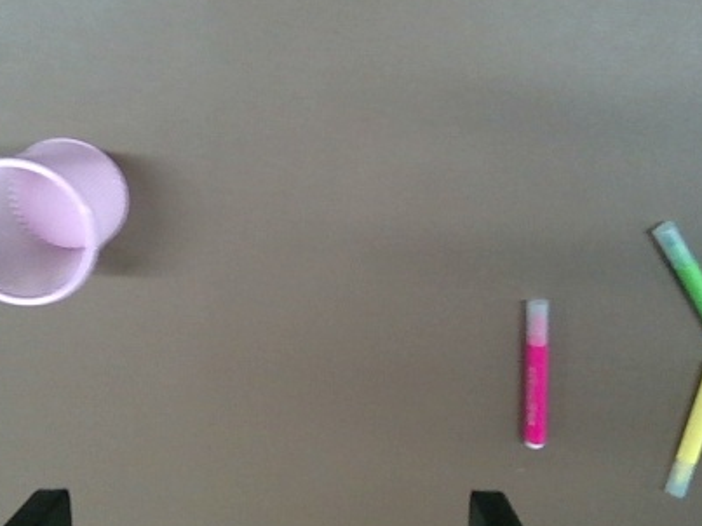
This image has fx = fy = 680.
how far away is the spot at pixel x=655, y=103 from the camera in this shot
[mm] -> 493 millimeters
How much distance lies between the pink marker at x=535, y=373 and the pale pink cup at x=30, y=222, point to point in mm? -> 404 millimeters
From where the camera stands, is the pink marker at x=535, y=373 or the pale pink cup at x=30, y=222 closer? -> The pale pink cup
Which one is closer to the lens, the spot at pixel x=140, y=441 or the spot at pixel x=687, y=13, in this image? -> The spot at pixel x=687, y=13
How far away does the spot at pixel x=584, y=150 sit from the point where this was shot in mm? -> 500 millimeters
